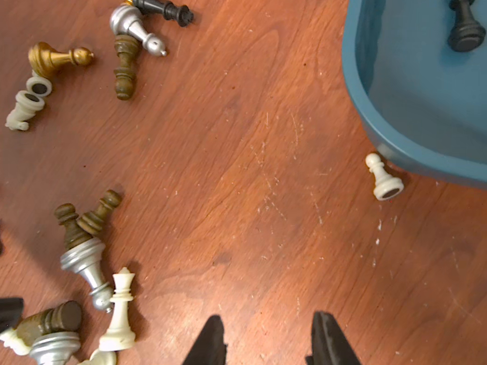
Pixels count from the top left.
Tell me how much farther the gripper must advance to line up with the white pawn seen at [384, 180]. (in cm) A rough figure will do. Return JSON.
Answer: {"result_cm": 8}
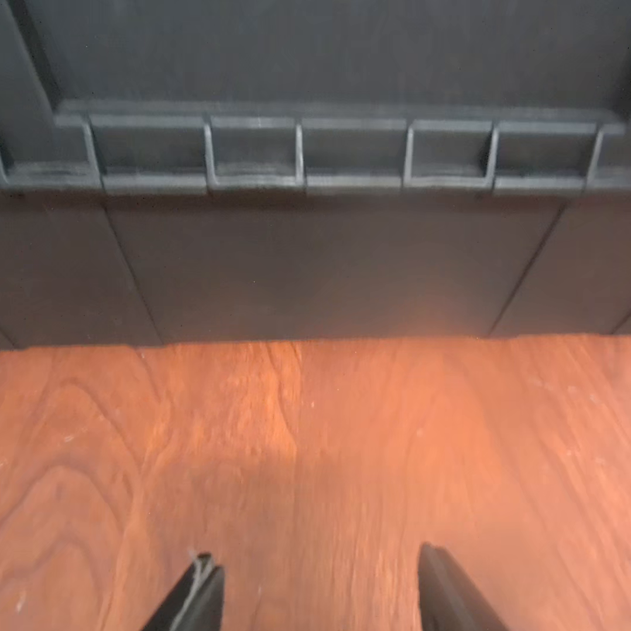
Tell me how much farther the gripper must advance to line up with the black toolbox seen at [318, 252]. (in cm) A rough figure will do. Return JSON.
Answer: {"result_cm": 9}
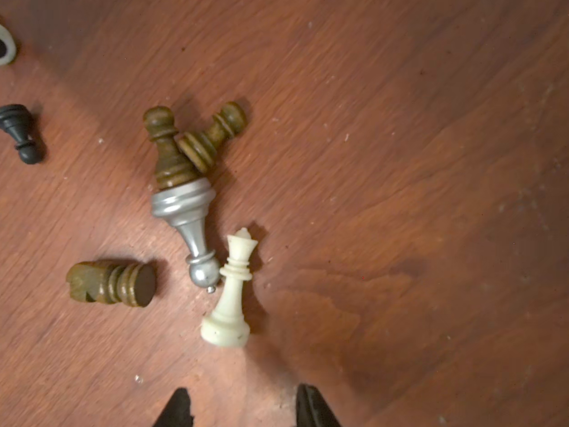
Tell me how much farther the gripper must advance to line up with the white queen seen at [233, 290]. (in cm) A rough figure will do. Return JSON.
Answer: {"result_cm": 3}
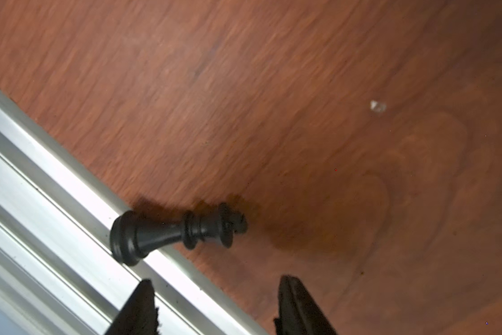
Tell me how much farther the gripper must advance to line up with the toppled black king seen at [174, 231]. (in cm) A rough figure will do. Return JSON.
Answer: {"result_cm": 2}
